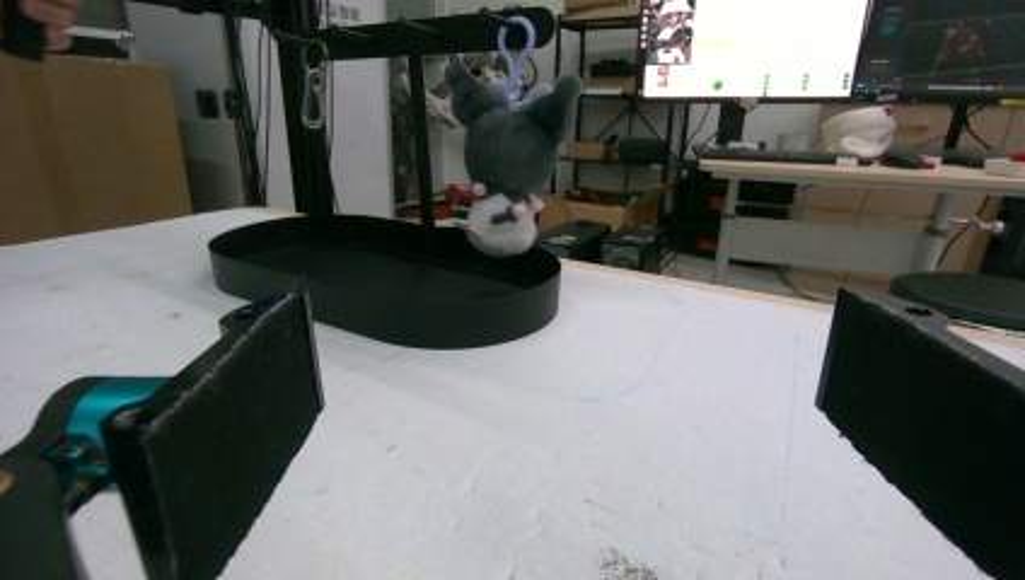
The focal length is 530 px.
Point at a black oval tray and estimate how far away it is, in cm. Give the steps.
Location: (436, 283)
Endpoints: (212, 256), (557, 304)
Size in pixels = √((557 − 212)² + (304 − 256)²) = 348 px
Actual size ≈ 25.0 cm
Distance from the camera = focal length × actual size / size in pixels = 530 × 25.0 / 348 = 38.1 cm
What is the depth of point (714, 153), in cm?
142.8
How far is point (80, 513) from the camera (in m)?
0.183
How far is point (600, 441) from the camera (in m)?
0.228
